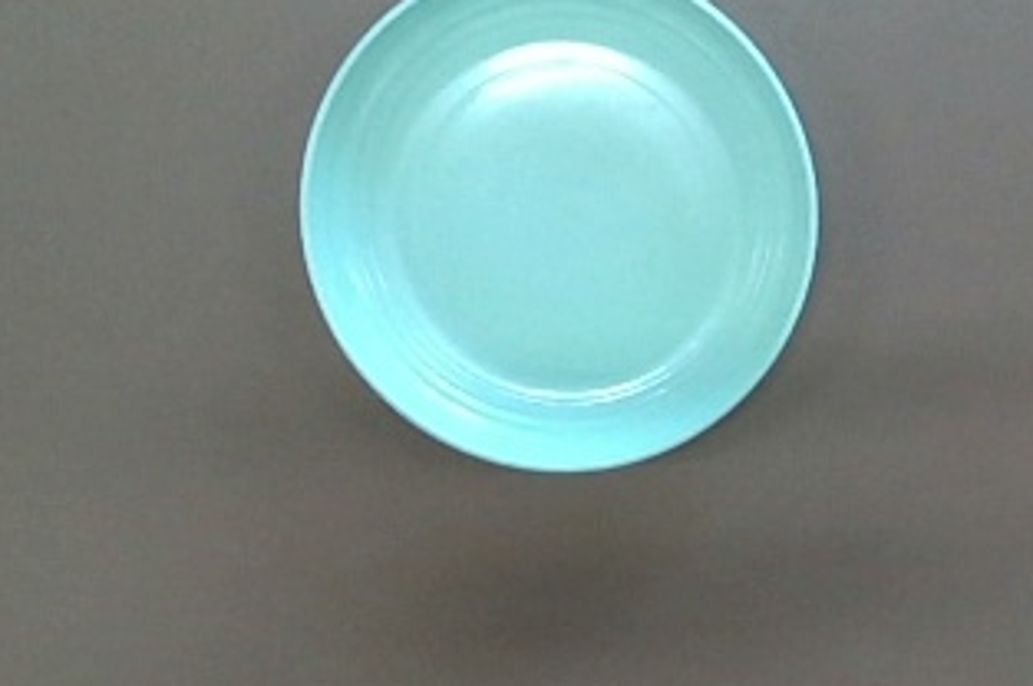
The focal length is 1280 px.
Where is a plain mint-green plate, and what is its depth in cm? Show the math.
Position in the image: (556, 166)
Opposite edges: (301, 211), (816, 211)
Span in the image = 816 − 301 = 515 px
Physical span ≈ 19.6 cm
Depth = focal length × physical span ÷ span in the image = 1280 × 19.6 ÷ 515 = 48.7 cm
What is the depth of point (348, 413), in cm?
53.3
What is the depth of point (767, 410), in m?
0.528
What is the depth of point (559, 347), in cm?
51.8
